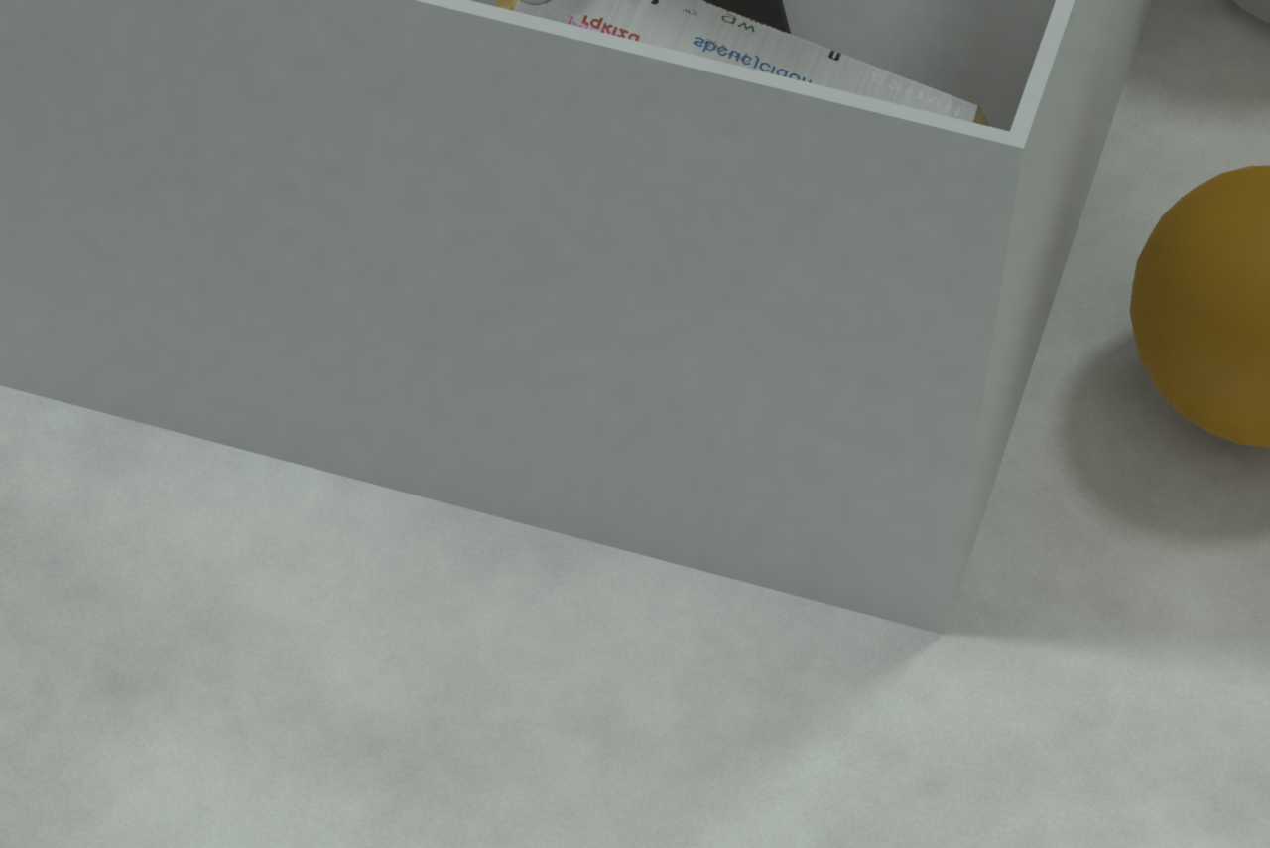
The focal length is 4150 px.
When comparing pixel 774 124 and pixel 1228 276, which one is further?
pixel 1228 276

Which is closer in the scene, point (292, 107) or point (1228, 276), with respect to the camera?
point (292, 107)

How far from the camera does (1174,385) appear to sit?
1.04 meters

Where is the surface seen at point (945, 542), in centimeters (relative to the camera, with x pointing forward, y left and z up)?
(100.0, -7.5, -2.9)

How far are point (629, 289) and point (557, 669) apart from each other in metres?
0.10

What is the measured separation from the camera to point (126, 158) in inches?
38.86

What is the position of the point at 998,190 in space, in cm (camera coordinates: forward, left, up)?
(90.9, -8.0, 5.1)

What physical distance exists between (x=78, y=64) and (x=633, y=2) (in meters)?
0.13

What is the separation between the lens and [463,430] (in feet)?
3.36

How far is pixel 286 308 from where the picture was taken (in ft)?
3.31

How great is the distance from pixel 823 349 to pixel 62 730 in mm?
205

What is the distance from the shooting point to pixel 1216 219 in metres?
1.04

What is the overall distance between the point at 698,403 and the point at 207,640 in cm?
13.5

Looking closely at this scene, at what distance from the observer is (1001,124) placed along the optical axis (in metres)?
1.14

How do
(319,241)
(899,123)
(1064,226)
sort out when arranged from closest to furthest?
(899,123), (319,241), (1064,226)

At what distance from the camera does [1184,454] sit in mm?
1068

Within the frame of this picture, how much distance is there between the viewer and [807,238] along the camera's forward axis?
0.94 m

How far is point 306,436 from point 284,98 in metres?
0.12

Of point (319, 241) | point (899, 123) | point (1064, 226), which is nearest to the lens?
point (899, 123)

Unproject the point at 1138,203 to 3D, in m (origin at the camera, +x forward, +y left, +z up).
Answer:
(1.127, -0.137, 0.060)

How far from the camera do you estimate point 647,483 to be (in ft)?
3.34

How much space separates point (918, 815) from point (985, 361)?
11.5 centimetres
